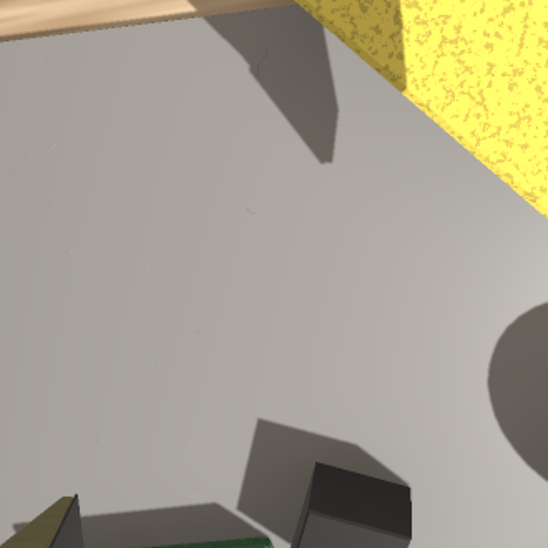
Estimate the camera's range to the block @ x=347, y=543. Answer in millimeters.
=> 227 millimeters
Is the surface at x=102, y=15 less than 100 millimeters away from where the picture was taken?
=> no
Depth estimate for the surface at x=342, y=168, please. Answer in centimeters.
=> 20.1 centimeters
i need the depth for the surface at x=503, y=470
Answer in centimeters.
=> 23.5 centimeters
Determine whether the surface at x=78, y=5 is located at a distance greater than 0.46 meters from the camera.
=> no
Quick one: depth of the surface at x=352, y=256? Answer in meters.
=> 0.212 meters
